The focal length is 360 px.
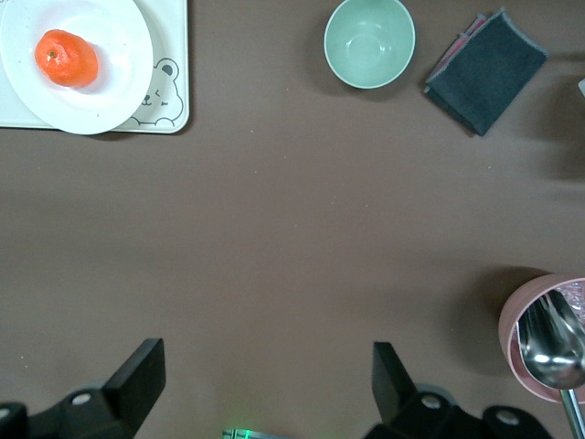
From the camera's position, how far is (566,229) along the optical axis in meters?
0.56

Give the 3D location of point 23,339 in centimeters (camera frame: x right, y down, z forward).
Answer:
(-50.2, 22.0, 64.8)

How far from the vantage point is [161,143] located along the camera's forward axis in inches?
22.22

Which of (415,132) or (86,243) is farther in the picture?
(86,243)

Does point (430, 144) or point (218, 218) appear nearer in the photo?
point (430, 144)

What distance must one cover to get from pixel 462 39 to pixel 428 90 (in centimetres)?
8.3

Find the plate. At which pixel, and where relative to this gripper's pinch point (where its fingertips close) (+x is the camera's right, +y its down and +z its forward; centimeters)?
(114, 77), offset (-26.9, -28.3, 38.2)

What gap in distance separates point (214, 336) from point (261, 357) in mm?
93

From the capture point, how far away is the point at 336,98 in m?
0.54

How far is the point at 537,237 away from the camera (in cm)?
56.3

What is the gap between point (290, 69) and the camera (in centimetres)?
53.1

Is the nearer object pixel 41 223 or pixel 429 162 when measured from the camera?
pixel 429 162

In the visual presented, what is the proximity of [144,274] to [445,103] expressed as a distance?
0.56 m

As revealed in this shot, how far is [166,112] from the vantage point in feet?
1.81

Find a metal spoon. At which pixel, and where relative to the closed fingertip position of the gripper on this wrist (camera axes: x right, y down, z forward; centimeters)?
(550, 337), offset (39.7, 11.7, 36.5)

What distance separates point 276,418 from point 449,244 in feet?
1.46

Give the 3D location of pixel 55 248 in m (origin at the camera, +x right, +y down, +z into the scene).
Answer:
(-0.414, 0.047, 0.606)

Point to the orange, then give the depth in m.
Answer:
[67,59], 0.486 m

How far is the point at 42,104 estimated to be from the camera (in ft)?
1.84

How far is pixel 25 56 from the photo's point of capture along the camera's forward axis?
0.55 m
